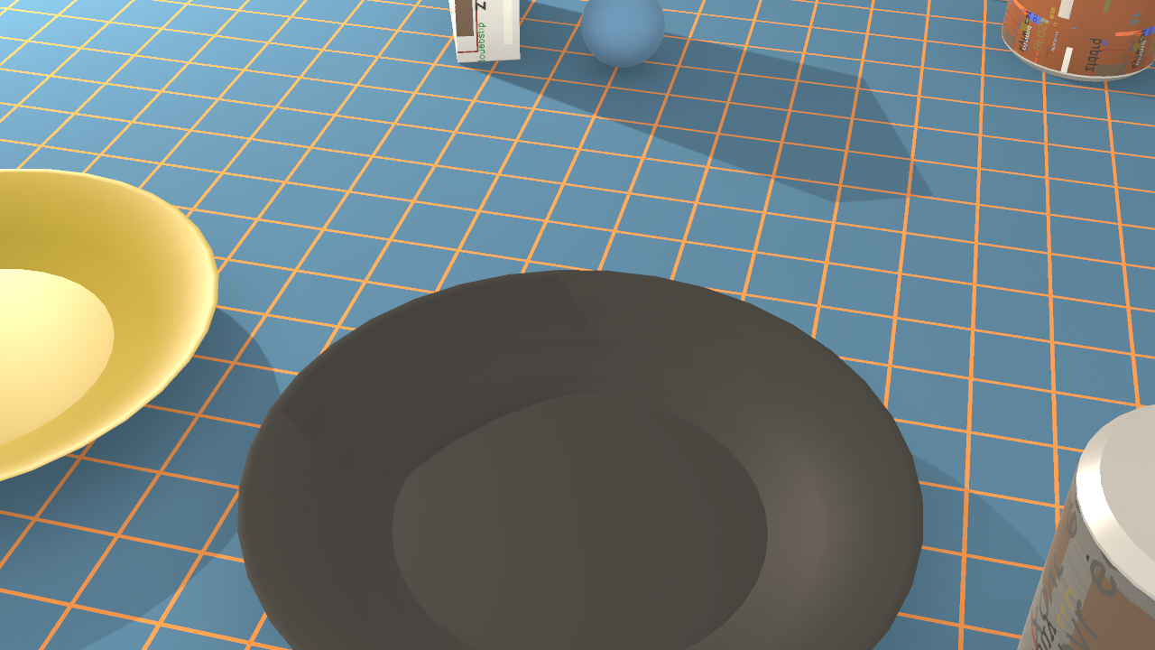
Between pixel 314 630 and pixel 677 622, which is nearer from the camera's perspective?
pixel 314 630

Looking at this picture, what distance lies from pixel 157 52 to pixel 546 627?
1.323 ft

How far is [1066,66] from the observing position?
2.182ft

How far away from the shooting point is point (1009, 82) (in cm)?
66.9

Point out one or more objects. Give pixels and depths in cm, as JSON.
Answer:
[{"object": "plate", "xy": [579, 478], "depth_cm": 45.5}]

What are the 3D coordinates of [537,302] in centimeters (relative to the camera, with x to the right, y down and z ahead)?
(-1.4, -0.8, 50.0)

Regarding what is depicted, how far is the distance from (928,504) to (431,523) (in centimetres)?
16.0

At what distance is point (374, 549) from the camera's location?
0.427m

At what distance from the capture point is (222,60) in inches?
26.70

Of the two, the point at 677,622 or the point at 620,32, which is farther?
the point at 620,32

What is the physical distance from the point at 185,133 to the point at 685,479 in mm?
302

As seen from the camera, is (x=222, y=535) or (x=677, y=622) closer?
(x=677, y=622)

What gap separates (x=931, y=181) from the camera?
60.1 cm

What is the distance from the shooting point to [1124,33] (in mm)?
651

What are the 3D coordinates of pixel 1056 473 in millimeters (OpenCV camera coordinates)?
(158, 49, 465)

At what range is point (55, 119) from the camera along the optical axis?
633mm

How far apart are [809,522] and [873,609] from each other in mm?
49

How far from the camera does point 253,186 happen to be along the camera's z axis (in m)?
0.593
